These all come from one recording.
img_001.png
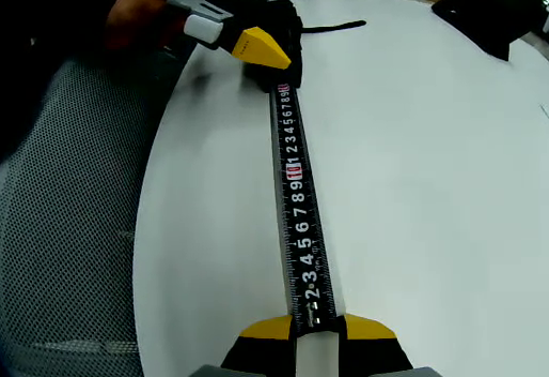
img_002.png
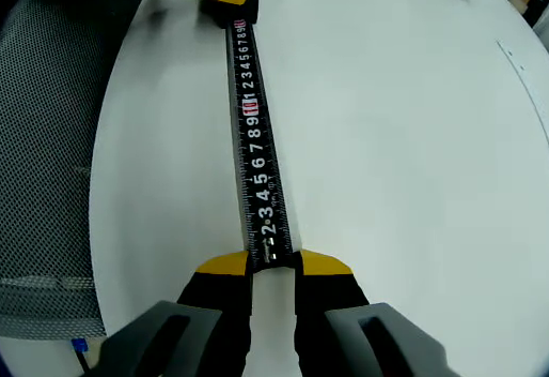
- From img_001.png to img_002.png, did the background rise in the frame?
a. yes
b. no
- a
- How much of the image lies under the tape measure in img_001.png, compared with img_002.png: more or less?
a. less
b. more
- a
